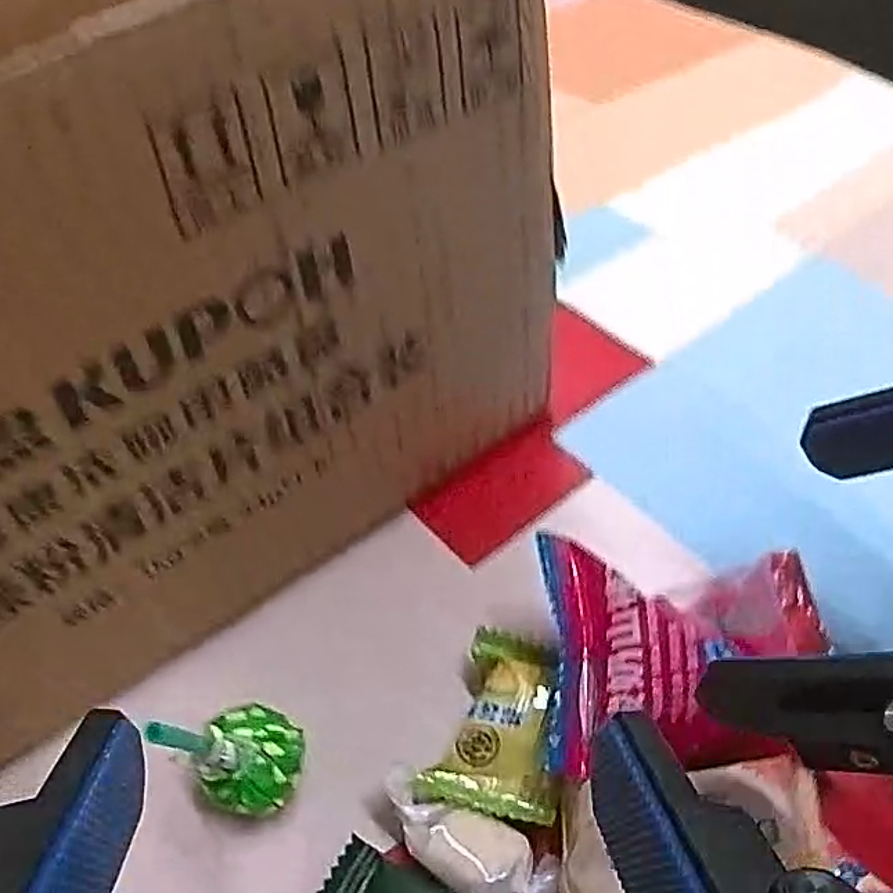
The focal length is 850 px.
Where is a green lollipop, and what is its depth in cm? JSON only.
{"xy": [252, 763], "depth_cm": 17.6}
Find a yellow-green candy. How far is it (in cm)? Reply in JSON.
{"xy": [500, 728], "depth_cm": 18.1}
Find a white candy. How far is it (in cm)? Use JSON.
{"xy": [465, 848], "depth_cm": 16.8}
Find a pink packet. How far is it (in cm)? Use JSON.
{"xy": [652, 632], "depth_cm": 16.9}
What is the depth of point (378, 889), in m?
0.168
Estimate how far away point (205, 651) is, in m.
0.220
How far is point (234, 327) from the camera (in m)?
0.162
